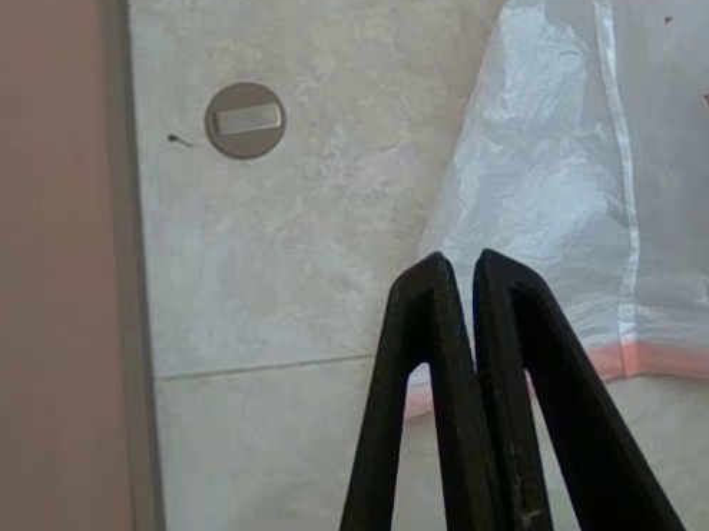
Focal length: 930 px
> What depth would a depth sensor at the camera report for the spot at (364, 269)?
675 millimeters
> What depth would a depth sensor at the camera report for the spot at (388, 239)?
681 millimeters
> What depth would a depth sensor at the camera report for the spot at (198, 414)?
647 millimeters
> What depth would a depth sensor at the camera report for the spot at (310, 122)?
707 millimeters
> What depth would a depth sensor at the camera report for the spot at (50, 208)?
512 millimeters
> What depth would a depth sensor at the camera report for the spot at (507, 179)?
609 millimeters
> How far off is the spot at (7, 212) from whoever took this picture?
458 millimeters
